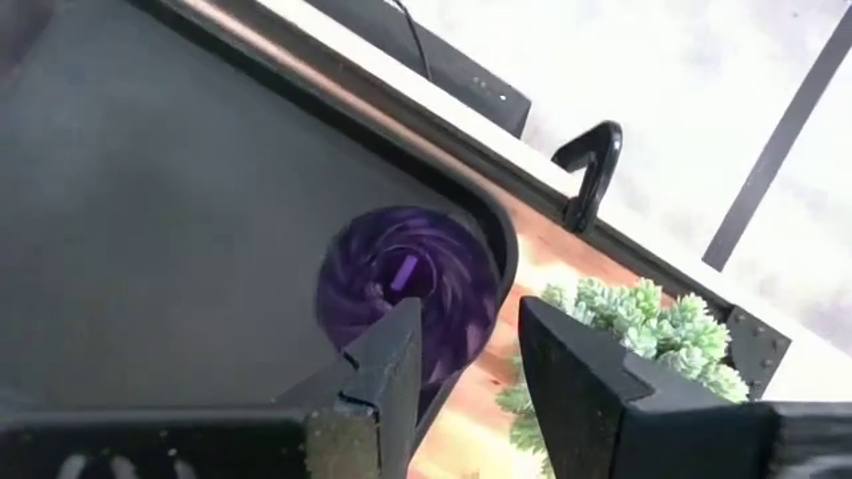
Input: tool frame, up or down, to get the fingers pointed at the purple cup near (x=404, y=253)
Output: down
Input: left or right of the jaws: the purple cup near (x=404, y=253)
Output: left
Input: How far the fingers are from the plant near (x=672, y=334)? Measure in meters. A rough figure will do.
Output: 0.21
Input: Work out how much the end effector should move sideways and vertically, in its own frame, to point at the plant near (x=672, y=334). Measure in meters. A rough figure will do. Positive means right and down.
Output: 0.14, 0.09
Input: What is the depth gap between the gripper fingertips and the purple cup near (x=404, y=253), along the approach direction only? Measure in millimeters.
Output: 105
